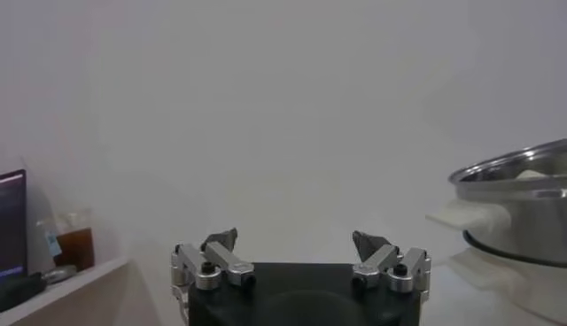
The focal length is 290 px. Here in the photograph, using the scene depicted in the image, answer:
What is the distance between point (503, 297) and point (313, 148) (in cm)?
40.5

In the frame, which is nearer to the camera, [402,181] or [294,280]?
[294,280]

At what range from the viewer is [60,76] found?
64.1cm

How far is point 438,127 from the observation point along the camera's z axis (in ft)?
2.045

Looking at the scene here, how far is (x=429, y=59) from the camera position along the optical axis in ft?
2.033

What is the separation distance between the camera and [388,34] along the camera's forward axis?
618mm

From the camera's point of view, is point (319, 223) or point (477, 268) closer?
point (477, 268)

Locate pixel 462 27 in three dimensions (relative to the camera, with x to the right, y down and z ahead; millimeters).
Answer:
(379, -293, 617)

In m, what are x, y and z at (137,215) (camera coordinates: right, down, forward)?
(-0.328, 0.115, 0.647)

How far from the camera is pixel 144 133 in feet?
2.097

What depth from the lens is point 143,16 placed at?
0.630 m

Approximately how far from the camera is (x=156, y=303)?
653 millimetres

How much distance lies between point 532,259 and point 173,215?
1.998 feet

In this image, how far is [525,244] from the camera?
25.6cm

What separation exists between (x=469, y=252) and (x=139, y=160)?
62.6 cm

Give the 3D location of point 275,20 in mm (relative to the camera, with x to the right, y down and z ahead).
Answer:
(-19, -306, 621)

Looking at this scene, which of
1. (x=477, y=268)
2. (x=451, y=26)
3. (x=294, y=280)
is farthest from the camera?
(x=451, y=26)

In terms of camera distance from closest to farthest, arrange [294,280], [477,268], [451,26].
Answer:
[294,280], [477,268], [451,26]

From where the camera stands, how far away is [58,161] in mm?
648

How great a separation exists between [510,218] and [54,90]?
841mm

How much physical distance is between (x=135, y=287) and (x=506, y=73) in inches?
37.08

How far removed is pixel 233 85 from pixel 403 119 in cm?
37.3
